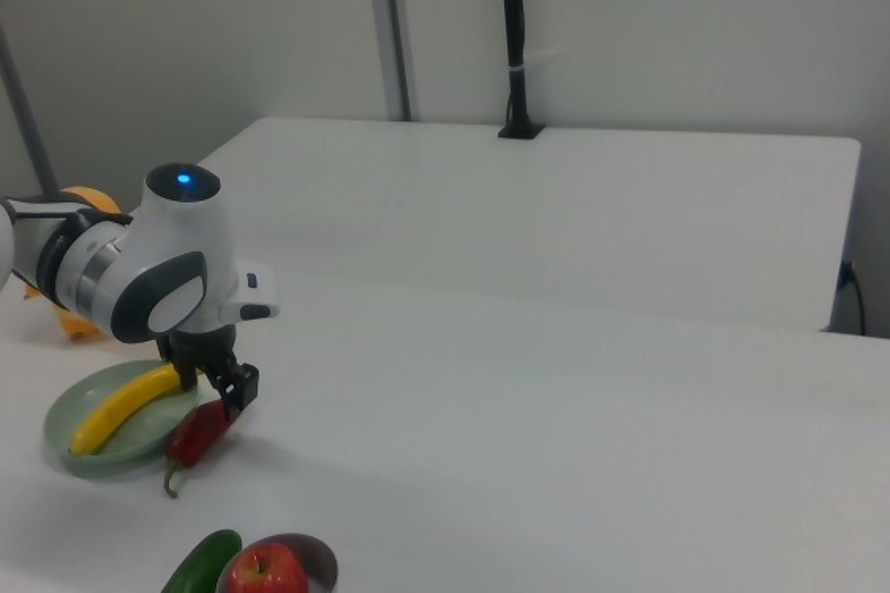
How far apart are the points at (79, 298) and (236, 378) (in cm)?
23.7
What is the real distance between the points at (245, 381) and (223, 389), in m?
0.047
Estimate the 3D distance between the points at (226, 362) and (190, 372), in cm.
10.3
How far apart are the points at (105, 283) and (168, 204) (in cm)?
9.3
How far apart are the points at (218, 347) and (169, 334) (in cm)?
5.5
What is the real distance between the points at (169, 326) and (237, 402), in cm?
21.0
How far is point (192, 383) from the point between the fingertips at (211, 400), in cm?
3.3
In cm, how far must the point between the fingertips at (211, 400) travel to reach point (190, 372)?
4.3
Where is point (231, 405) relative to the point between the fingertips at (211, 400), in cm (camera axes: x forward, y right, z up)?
-4.4, 3.2, -0.2
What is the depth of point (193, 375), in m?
1.183
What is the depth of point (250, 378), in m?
1.088
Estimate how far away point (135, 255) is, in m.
0.882
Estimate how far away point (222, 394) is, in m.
1.122
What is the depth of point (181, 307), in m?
0.921
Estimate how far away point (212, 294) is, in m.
0.987
